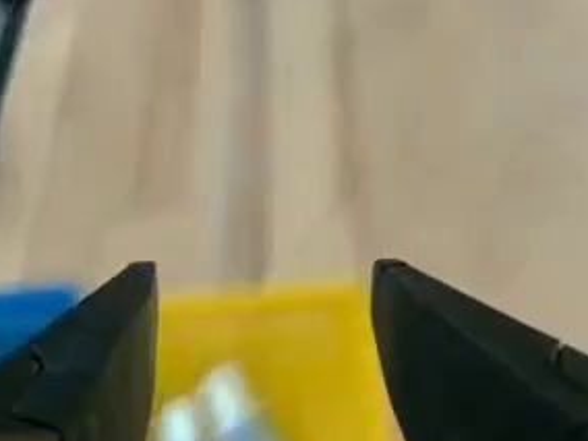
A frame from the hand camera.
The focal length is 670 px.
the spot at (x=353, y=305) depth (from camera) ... 260 mm
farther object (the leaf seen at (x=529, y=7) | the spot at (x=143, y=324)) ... not in frame
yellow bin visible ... yep
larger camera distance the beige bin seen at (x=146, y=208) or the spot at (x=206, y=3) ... no beige bin in view
